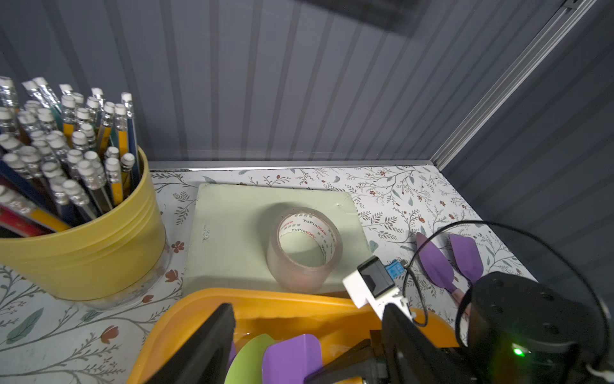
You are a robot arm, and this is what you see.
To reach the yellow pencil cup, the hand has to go left.
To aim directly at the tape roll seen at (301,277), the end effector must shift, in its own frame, down.
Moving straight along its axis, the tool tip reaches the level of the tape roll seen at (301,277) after 12 centimeters.
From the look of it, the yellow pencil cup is 18 centimeters from the camera.
